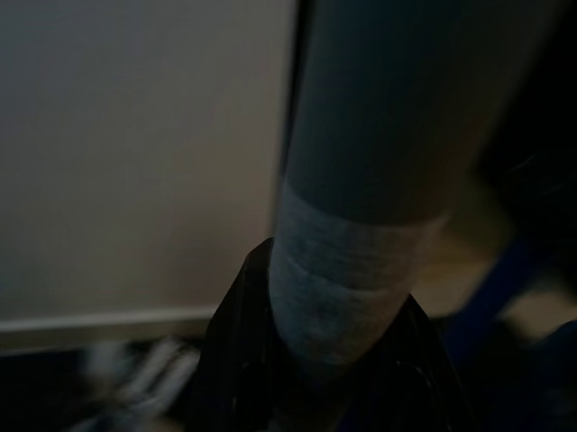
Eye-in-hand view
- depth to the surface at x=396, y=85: 1.7 inches
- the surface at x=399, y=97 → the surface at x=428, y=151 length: 0.3 inches
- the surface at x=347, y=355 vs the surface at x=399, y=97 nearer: the surface at x=399, y=97
